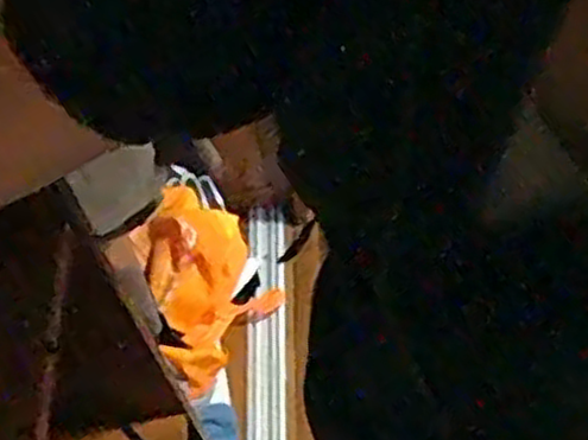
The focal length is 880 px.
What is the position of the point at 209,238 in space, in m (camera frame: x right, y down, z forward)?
(-0.123, 0.028, 1.301)

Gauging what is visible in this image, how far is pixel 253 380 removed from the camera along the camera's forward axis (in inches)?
54.78

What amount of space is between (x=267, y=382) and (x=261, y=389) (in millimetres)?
15

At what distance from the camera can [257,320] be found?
4.715 feet

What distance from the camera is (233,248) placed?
1317 millimetres

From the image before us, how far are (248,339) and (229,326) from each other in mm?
42

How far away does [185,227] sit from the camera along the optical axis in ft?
4.22

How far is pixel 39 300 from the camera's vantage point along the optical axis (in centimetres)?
69.4

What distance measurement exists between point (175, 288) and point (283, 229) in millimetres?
295

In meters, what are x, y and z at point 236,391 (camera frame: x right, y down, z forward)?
(-0.088, 0.268, 1.378)

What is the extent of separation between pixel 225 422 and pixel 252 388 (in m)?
0.07

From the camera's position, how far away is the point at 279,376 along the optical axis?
4.574 ft

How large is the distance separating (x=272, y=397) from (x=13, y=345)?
0.73 metres

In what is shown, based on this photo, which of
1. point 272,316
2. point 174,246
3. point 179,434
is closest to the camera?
point 179,434

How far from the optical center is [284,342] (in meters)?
1.42

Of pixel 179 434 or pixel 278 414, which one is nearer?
pixel 179 434

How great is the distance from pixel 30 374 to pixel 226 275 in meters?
0.62

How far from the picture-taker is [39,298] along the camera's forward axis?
693 mm

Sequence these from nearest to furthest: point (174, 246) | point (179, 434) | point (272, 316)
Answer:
point (179, 434) < point (174, 246) < point (272, 316)

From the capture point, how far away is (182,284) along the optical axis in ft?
4.28

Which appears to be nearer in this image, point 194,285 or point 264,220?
point 194,285

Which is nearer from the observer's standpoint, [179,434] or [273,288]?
[179,434]

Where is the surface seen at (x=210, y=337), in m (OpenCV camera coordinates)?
(-0.128, 0.181, 1.370)
